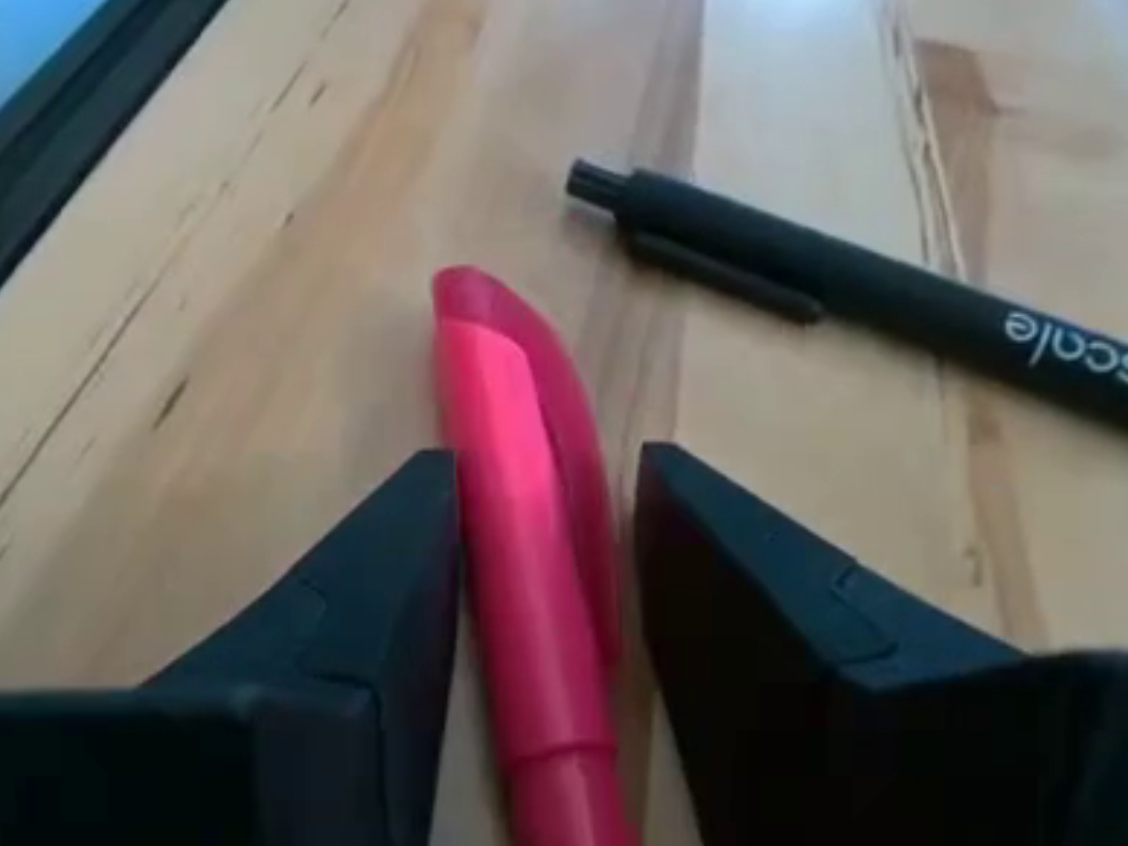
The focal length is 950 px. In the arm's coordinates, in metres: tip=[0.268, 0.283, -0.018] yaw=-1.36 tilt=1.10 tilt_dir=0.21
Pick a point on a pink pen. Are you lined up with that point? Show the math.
Pink pen: pixel (527, 539)
Spot straight below the gripper: (542, 489)
Offset right in the image ≈ -0.002 m
Offset up in the image ≈ -0.011 m
Image right, in the arm's axes = (cos(yaw), sin(yaw)) = (cos(-1.36), sin(-1.36)) = (0.209, -0.978)
Image up, in the arm's axes = (-sin(yaw), cos(yaw)) = (0.978, 0.209)
Move = offset right * image right + offset up * image up = -0.002 * (0.209, -0.978) + (-0.011) * (0.978, 0.209) = (-0.011, 0.000) m
Target = tip + move = (0.268, 0.283) + (-0.011, 0.000) = (0.257, 0.283) m
Distance to move = sqrt((-0.011)^2 + 0.000^2) = 0.011 m
Lined up (within 0.02 m)? 0.011 < 0.02, so yes
